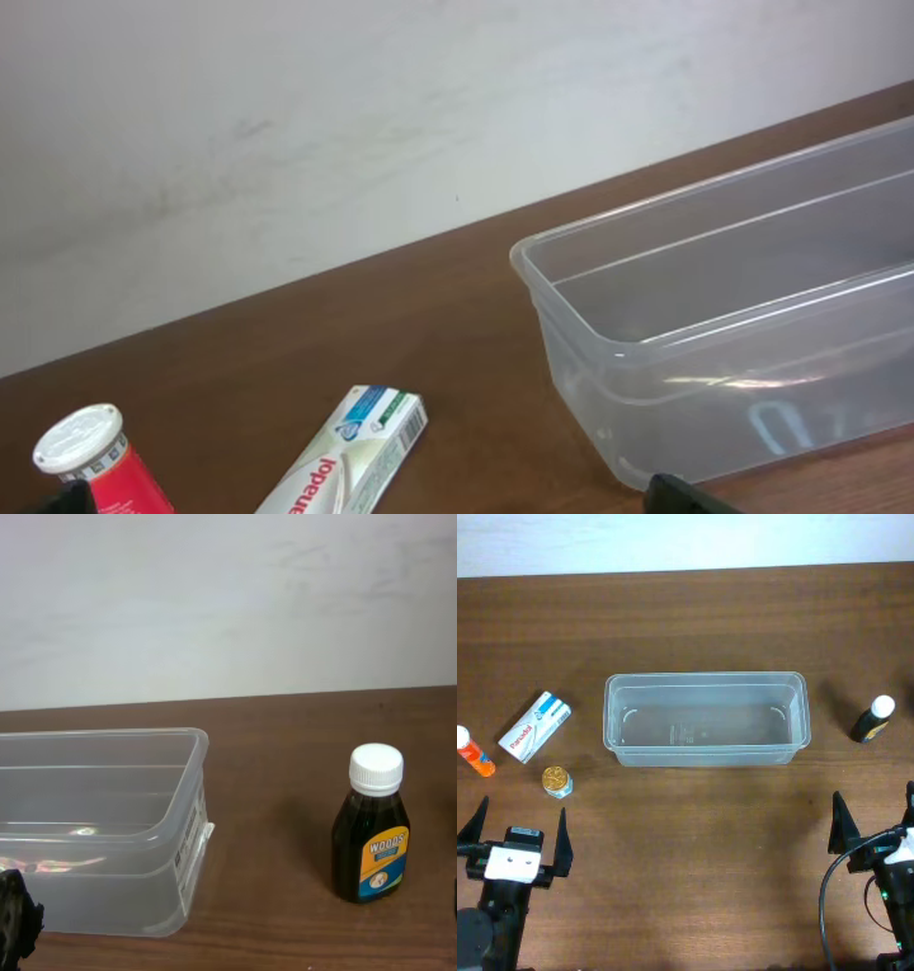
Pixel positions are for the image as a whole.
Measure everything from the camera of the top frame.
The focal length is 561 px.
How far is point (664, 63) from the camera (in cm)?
57.6
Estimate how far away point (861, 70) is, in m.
0.61
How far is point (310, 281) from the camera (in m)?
0.61
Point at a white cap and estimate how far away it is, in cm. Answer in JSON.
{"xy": [80, 436], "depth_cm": 20.2}
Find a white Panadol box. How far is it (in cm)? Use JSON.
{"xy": [336, 478], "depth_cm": 30.5}
